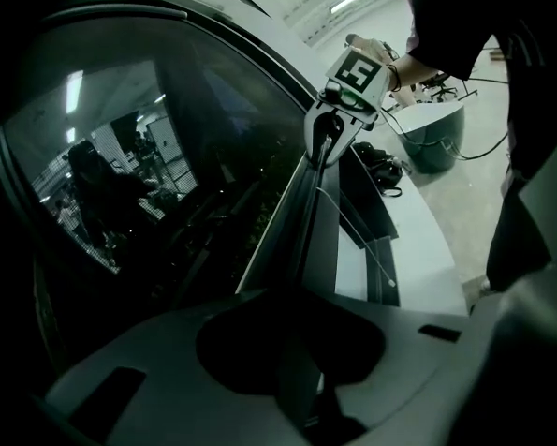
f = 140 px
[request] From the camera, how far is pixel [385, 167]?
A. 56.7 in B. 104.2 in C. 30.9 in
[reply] C
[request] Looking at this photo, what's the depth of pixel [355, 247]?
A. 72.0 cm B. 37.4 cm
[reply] A
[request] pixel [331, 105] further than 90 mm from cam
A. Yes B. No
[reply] A
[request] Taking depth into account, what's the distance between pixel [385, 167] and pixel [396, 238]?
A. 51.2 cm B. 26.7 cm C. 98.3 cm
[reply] A
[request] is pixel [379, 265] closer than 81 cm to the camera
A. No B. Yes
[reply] B
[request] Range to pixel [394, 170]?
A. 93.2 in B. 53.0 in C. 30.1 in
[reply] C
